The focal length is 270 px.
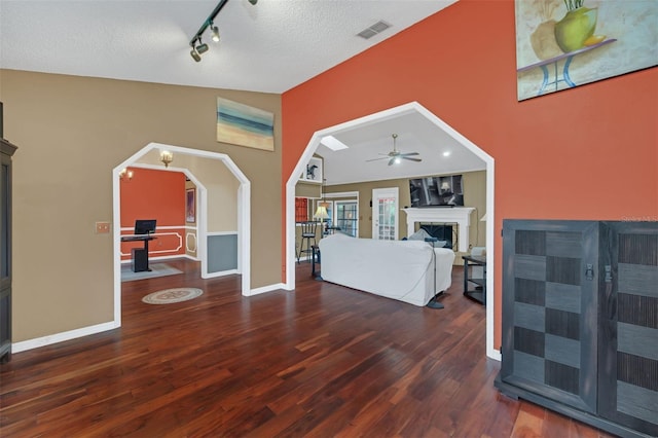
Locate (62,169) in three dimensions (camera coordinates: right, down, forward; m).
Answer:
(-2.79, -0.52, 2.84)

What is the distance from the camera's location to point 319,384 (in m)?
2.11

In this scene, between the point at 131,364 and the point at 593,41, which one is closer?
the point at 593,41

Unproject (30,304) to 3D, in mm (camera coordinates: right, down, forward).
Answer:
(-2952, 848, 2684)

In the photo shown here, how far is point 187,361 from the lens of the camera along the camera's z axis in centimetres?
245

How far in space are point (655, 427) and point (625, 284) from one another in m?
0.77

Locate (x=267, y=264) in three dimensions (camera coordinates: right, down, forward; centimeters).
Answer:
(-104, 78, 464)

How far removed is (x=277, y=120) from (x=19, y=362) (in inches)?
164

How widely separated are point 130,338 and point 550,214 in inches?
163

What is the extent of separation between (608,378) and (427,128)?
5.12 meters

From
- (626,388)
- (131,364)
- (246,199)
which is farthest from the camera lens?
(246,199)

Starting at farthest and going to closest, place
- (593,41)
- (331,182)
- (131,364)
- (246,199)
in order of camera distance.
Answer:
(331,182) → (246,199) → (131,364) → (593,41)

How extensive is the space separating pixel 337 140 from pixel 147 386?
6546mm

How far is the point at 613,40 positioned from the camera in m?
1.85

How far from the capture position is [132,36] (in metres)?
2.46

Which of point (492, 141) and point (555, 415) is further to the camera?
point (492, 141)

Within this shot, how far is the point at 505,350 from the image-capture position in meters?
2.02

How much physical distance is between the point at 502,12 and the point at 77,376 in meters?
4.71

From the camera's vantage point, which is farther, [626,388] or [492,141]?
[492,141]

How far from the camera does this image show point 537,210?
87.2 inches

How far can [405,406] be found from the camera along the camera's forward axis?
6.12ft

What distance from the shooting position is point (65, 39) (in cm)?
234

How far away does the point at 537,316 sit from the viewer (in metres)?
1.88
